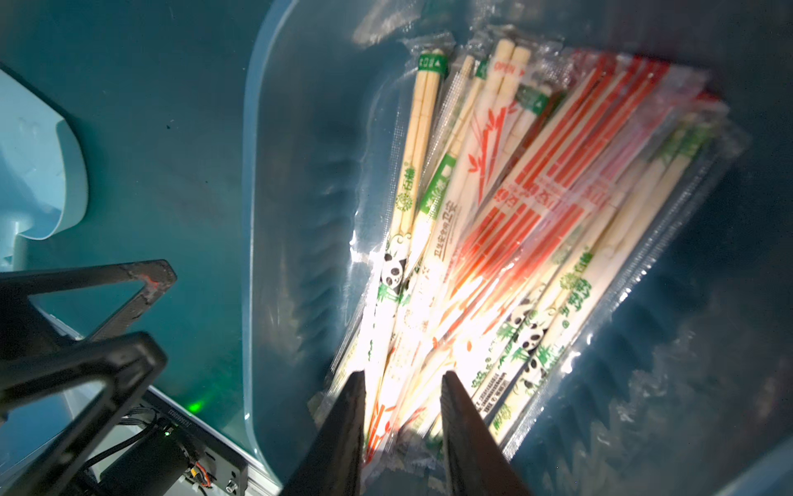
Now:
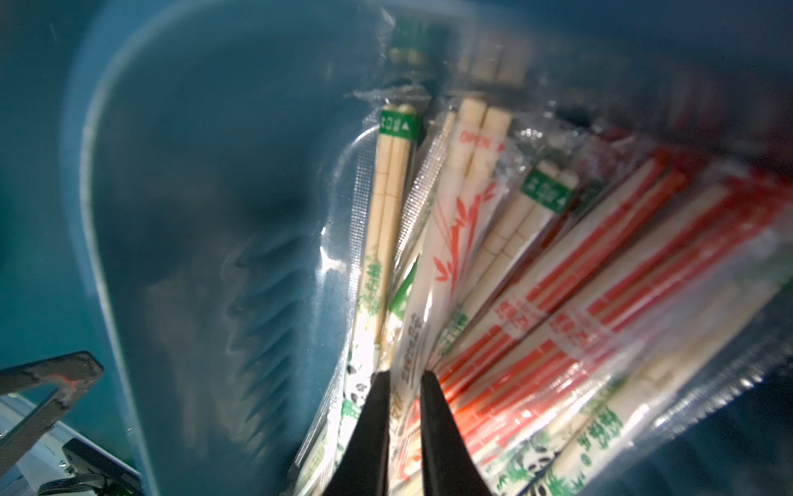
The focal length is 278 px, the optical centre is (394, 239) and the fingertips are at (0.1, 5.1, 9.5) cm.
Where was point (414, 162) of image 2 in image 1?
[441, 93]
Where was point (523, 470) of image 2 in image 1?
[517, 347]
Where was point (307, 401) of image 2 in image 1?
[344, 314]
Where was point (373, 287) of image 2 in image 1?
[408, 187]
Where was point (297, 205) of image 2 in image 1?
[349, 135]
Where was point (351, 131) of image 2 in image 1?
[394, 74]
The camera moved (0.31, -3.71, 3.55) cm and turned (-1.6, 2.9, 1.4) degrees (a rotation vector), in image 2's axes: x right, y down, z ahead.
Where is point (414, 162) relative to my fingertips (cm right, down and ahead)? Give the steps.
Match in image 1: (441, 93)
Lens distortion: small, but non-square pixels can throw off triangulation
Depth by eye ≈ 7.6 cm
Right of the camera = (x - centre x) * depth / focal length = (414 - 394) * 7.6 / 278 = 0.5 cm
Down from the camera = (y - centre y) * depth / focal length = (162 - 239) * 7.6 / 278 = -2.1 cm
Offset = (right, down, depth) - fingertips = (0.5, -2.1, 7.6) - (0.1, 5.1, 9.5) = (0.4, -7.2, -1.9) cm
Would the fingertips close on that exact spot? no
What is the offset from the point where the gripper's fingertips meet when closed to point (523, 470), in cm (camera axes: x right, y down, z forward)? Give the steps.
Match in image 1: (517, 347)
Lens distortion: small
Corrected for the turn = (517, 347) rotated by (1.6, -2.9, -1.4) degrees = (502, 333)
Parallax in y = 333 - 470 = -137 px
Pixels from centre = 333 - 239 = 94 px
Depth = (focal length * move down - pixels from centre * move ahead) / parallax = (278 * (-3.71) - 94 * 3.55) / (-137) = (-1031.38 - 333.7) / (-137) = -1365.08 / (-137) = 10.0 cm
Right of the camera ≈ 4.6 cm
Down from the camera ≈ 7.8 cm
Offset = (right, down, depth) - fingertips = (4.6, 7.8, 10.0) - (0.1, 5.1, 9.5) = (4.5, 2.7, 0.5) cm
Would the fingertips close on that exact spot? no
